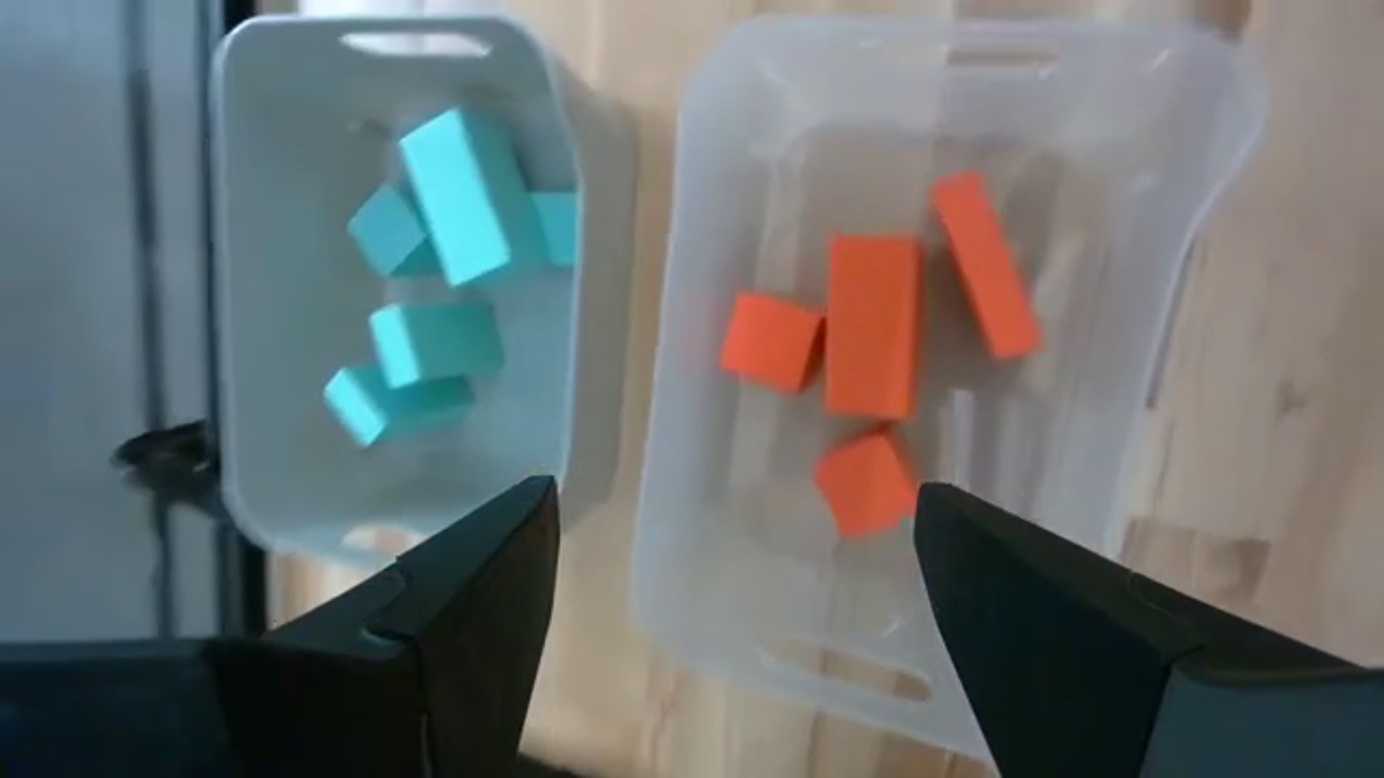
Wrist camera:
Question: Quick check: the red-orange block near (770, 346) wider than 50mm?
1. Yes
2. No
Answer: 2

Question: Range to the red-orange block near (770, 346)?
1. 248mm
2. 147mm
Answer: 1

